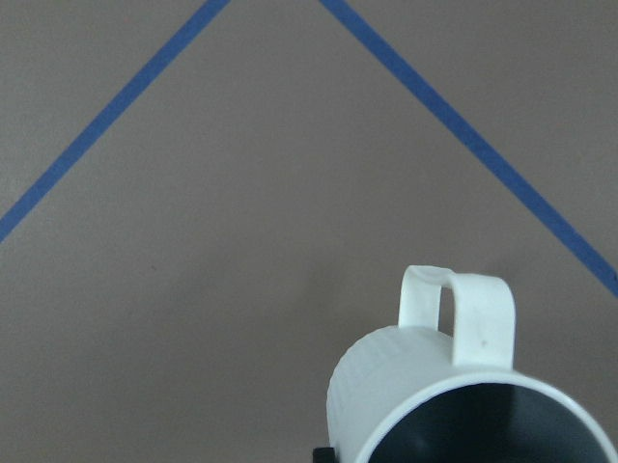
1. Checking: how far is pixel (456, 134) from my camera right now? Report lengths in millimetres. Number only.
252
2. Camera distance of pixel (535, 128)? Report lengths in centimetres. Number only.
24.9
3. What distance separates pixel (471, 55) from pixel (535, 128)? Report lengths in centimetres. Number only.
5.4
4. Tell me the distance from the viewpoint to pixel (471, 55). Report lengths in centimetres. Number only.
25.0
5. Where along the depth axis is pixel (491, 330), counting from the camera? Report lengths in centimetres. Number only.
16.3
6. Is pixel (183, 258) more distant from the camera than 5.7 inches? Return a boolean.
true
